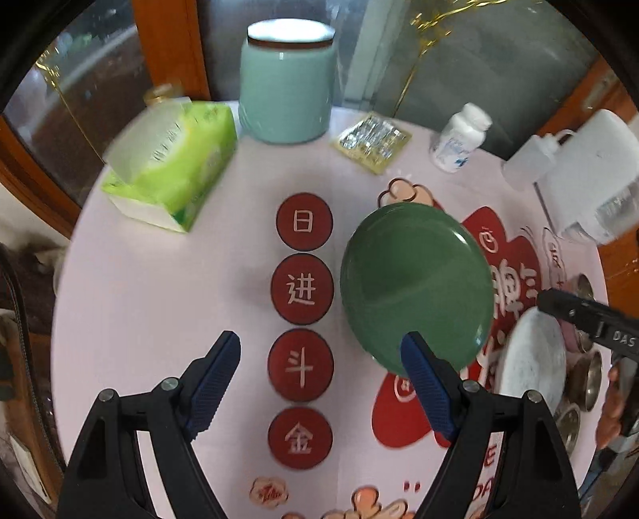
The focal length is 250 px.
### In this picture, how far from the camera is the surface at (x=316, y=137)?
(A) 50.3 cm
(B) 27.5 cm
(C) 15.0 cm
B

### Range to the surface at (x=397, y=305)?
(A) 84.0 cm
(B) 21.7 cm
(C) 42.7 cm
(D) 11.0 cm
B

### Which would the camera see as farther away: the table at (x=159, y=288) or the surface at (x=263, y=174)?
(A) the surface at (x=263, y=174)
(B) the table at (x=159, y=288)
A

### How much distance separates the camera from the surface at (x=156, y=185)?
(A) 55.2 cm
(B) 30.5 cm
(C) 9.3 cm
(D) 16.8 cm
D

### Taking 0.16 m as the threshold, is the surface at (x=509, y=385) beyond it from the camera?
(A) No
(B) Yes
B

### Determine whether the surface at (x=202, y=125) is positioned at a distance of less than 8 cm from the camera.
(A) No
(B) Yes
A

